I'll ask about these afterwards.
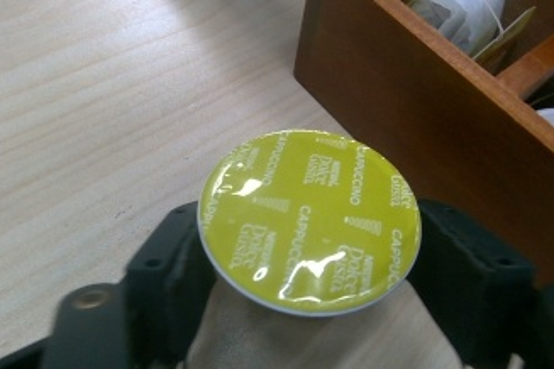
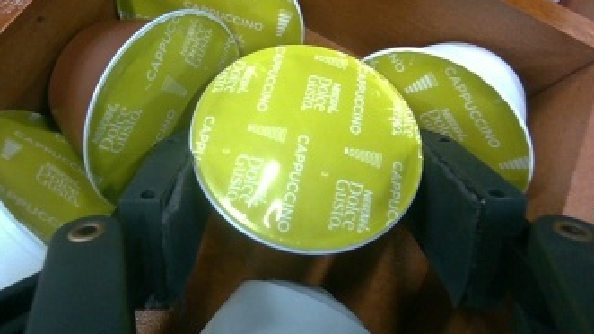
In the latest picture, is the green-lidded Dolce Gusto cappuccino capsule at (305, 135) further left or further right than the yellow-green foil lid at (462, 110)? left
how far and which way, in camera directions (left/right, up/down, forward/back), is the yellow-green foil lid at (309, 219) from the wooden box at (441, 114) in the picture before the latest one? left by 4.0 centimetres, down by 2.9 centimetres, back by 2.6 centimetres
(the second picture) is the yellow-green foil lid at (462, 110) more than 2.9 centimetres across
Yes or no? no
